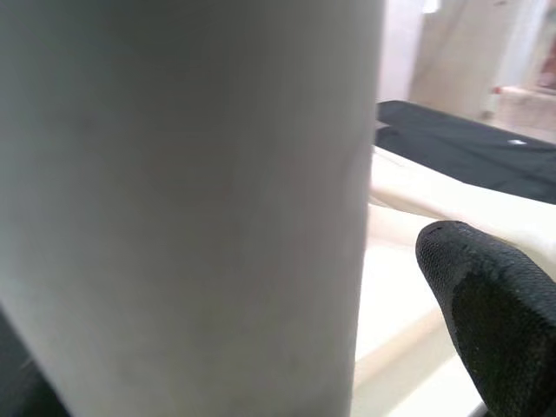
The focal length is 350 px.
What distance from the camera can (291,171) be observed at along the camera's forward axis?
65 millimetres

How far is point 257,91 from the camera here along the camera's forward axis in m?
0.055

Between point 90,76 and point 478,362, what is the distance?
0.270 ft

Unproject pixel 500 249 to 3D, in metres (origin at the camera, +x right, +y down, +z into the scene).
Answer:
(0.047, 0.010, 0.075)

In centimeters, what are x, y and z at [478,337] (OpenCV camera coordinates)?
(3.9, 2.6, 6.9)

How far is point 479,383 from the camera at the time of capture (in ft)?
0.226

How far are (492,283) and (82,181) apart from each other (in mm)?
74

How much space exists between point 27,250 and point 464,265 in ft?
0.260

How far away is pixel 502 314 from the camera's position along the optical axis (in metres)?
0.064

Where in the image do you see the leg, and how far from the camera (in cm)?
(191, 200), 5.6 cm

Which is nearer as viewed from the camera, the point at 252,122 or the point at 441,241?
the point at 252,122

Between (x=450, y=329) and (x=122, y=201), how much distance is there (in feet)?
0.245

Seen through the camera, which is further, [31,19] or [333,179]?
[333,179]

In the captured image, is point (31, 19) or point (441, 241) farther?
point (441, 241)

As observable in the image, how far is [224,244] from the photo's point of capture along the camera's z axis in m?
0.060

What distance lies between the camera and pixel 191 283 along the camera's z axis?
6.0 centimetres

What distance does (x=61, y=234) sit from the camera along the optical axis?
5.3 cm

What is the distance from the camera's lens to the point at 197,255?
0.059 meters
